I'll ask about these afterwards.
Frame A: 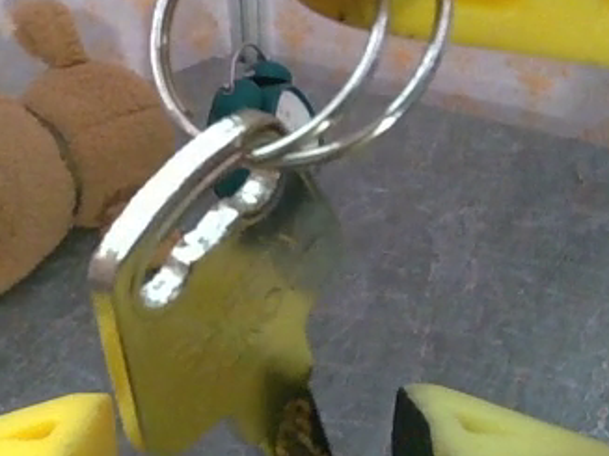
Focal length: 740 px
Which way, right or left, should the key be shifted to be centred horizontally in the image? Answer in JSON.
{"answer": "right"}
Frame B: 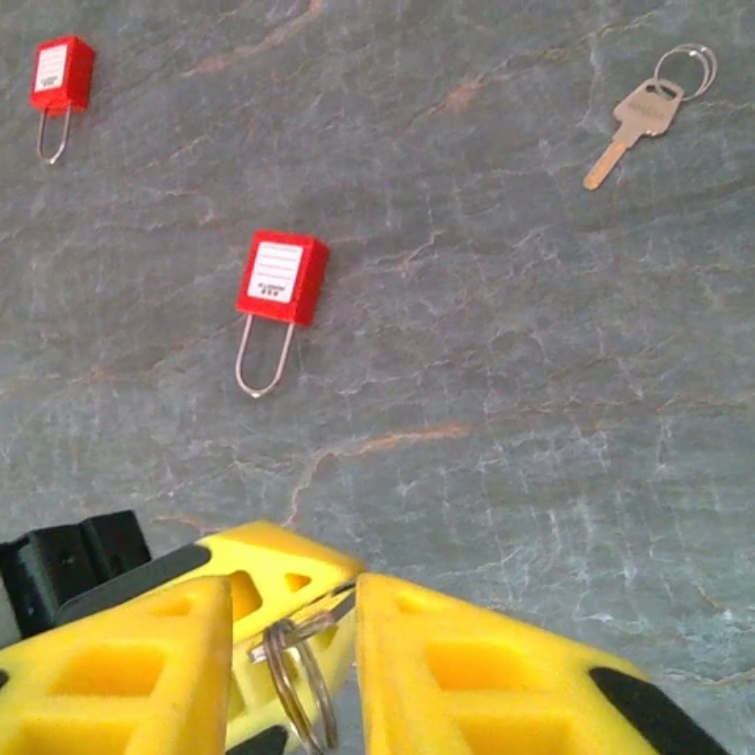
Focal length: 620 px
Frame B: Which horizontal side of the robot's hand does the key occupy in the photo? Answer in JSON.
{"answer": "right"}
